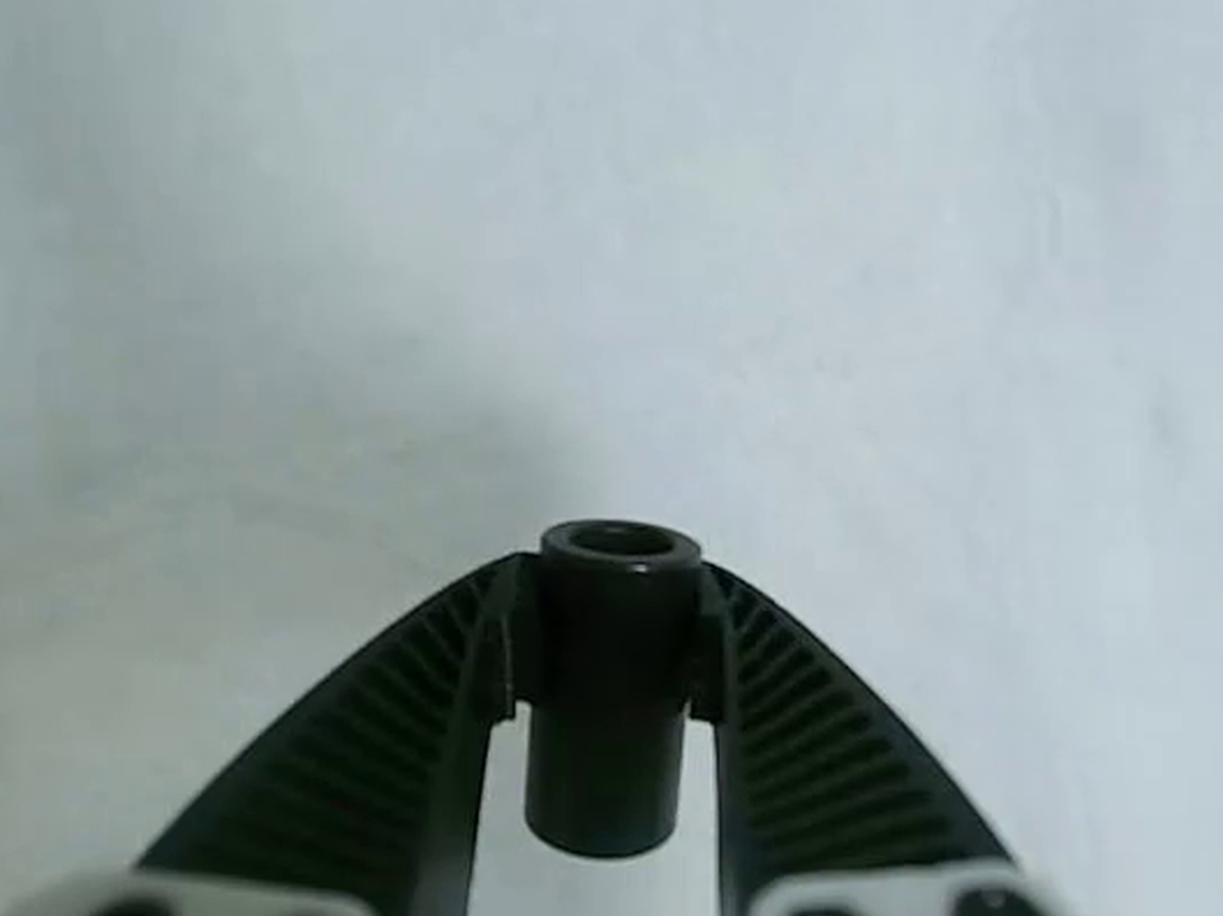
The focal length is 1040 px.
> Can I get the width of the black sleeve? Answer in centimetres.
2.0 centimetres.
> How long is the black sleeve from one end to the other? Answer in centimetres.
4.1 centimetres.
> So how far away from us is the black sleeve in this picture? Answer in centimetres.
12.2 centimetres.
